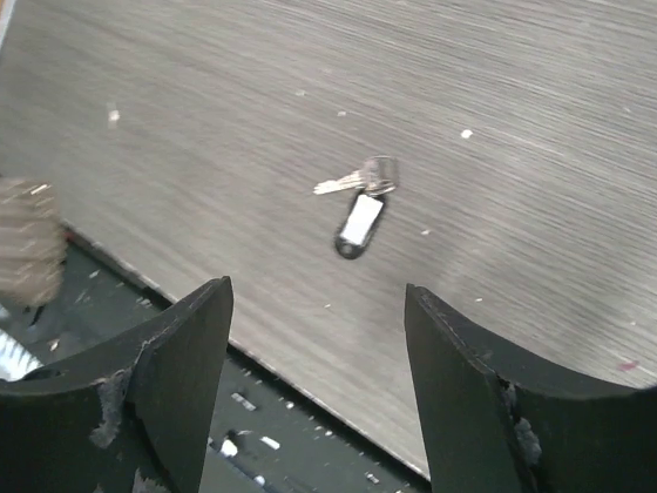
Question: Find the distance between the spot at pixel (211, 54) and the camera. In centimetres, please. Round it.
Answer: ~34 cm.

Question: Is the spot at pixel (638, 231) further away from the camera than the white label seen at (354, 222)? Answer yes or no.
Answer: No.

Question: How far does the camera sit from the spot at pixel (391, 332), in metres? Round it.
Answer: ~0.28 m.

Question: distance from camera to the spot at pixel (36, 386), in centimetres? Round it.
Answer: ~6 cm.

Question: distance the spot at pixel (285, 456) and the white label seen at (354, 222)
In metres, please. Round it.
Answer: ~0.16 m.

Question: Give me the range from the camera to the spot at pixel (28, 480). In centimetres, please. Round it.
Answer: ~6 cm.

